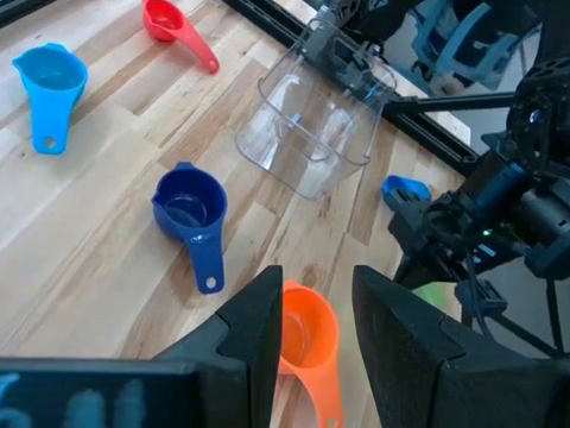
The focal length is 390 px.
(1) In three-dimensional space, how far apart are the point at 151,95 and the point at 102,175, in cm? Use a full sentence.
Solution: The segment joining the point at 151,95 and the point at 102,175 has a length of 14.5cm.
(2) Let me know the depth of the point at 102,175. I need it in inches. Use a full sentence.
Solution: Looking through the camera, the point at 102,175 is about 16.8in away.
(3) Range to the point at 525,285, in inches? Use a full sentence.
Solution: The point at 525,285 has a depth from the camera of 87.0in.
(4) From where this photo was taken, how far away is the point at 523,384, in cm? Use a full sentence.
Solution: The point at 523,384 is at a depth of 4.2cm.
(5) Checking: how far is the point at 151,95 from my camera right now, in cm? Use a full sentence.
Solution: The estimated depth of the point at 151,95 from the camera is 51.3cm.
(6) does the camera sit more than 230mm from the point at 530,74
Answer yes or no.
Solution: yes
